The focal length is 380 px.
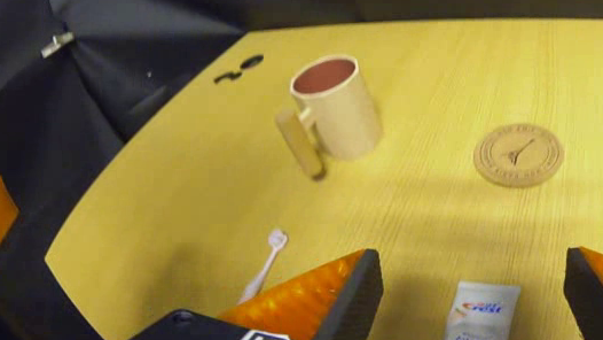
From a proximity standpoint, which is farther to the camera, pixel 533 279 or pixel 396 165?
pixel 396 165

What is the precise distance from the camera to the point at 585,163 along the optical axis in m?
0.273

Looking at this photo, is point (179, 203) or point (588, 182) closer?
point (588, 182)

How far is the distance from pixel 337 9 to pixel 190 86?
0.361 metres

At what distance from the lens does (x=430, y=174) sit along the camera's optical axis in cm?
35.7

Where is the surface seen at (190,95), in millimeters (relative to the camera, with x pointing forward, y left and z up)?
(731, 237, 151)

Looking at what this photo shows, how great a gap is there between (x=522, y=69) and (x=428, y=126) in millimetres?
167

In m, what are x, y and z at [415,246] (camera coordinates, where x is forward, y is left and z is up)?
(0.311, -0.094, -0.078)

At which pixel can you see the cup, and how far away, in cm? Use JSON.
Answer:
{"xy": [335, 109], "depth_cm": 36.7}

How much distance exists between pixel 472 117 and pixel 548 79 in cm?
12.2

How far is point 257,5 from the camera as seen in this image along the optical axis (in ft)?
2.295

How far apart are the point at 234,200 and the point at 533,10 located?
0.544 m

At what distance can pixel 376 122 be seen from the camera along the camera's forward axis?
16.01 inches

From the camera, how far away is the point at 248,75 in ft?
2.245

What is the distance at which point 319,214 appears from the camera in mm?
385

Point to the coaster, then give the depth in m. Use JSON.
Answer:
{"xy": [519, 153], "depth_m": 0.318}

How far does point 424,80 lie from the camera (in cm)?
46.7

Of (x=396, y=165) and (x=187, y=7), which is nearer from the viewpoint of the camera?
(x=396, y=165)

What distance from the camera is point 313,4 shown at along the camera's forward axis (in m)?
0.647
